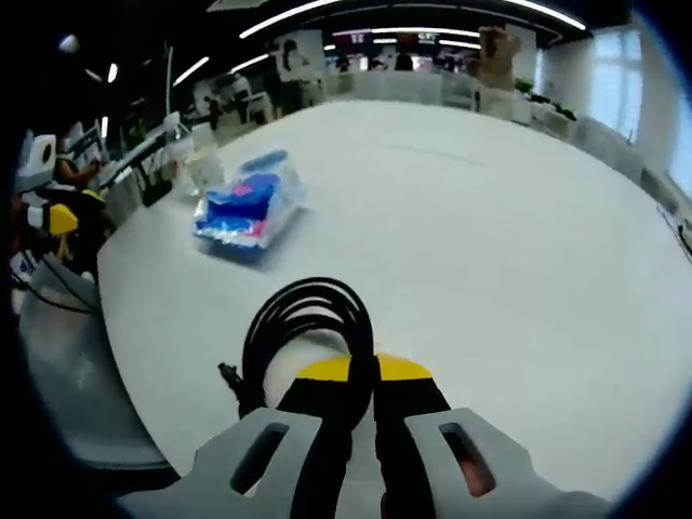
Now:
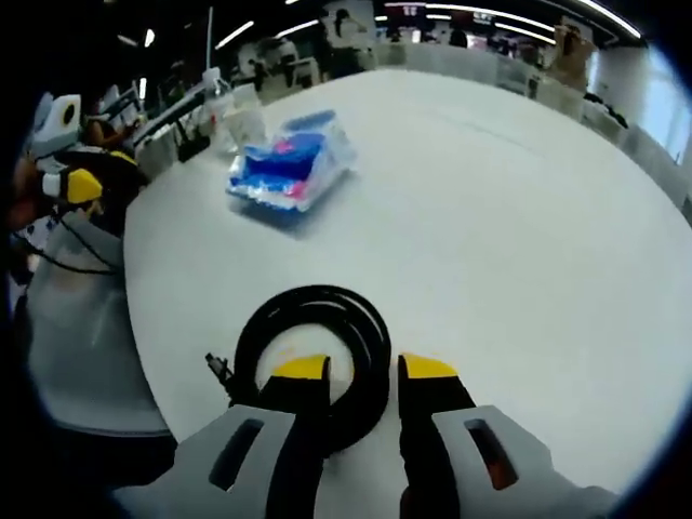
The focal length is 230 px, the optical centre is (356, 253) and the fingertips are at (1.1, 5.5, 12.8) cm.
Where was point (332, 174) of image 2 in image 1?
[287, 212]
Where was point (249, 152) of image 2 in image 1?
[211, 197]
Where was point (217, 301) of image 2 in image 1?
[197, 334]
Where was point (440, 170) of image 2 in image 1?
[386, 196]
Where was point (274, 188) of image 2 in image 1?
[236, 229]
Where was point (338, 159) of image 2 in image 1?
[291, 199]
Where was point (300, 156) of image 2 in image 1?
[257, 197]
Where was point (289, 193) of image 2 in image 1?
[250, 232]
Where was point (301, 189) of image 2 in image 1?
[260, 228]
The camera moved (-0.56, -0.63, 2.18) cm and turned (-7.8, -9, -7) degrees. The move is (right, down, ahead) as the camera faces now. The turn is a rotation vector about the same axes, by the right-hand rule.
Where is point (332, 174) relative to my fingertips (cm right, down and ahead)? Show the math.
Same point in image 1: (287, 212)
Lens distortion: small
With the camera's turn undone = (287, 212) rotated by (7.8, 9, 7) degrees = (330, 175)
Disparity in x = 330 - 332 = -2 px, too small to triangulate
Depth by eye ~ 21.2 cm
Right of the camera ~ -2.3 cm
Down from the camera ~ -7.7 cm
Offset = (right, down, depth) - fingertips = (-2.3, -7.7, 21.2) - (1.1, 5.5, 12.8) = (-3.4, -13.2, 8.4) cm
Between the fingers? no
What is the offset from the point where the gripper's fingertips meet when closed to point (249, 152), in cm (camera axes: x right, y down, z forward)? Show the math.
Same point in image 1: (211, 197)
Lens distortion: too large to triangulate
Depth by eye ~ 23.8 cm
Right of the camera ~ -13.0 cm
Down from the camera ~ -12.3 cm
Offset = (right, down, depth) - fingertips = (-13.0, -12.3, 23.8) - (1.1, 5.5, 12.8) = (-14.1, -17.8, 11.0) cm
Between the fingers? no
